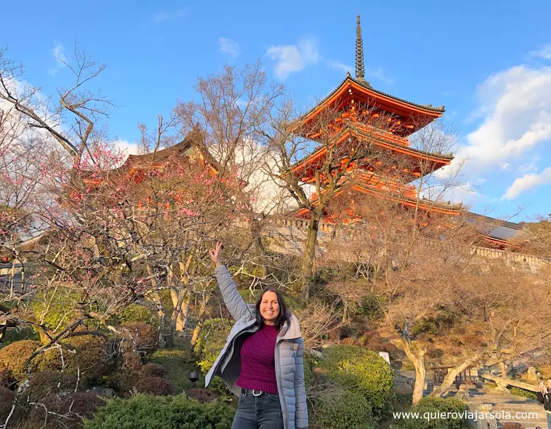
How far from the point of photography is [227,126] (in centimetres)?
1201

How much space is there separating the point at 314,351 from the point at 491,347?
448cm

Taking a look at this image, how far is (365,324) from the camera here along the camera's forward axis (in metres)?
14.7

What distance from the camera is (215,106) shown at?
40.1 feet

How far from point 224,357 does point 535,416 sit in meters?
12.4

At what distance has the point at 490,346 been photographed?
379 inches

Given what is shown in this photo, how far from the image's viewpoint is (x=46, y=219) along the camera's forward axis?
21.4ft

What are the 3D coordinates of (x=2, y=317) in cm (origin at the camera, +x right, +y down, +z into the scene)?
(-365, 137, 511)

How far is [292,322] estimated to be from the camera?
2.78 metres

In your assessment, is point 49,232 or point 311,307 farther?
point 311,307

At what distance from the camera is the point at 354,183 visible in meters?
15.2

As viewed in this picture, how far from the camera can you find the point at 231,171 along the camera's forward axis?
10.9 metres

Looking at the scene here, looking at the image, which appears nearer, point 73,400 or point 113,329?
point 73,400

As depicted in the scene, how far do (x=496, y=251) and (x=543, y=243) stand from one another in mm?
2251

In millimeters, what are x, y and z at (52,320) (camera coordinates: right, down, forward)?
(-4867, 2330, 8375)

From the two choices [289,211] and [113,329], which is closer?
[113,329]

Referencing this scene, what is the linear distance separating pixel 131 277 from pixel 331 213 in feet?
43.8

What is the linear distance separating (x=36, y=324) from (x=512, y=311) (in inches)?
475

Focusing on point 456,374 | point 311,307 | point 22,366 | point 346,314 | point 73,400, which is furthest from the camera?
point 346,314

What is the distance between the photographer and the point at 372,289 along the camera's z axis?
11.5 metres

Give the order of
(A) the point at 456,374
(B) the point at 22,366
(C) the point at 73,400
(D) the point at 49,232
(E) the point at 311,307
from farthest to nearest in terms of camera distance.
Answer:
(E) the point at 311,307 > (A) the point at 456,374 > (D) the point at 49,232 > (B) the point at 22,366 > (C) the point at 73,400

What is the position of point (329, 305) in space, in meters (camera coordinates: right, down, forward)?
(2.03, 3.39, 14.32)

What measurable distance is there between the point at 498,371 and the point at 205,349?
13.0 m
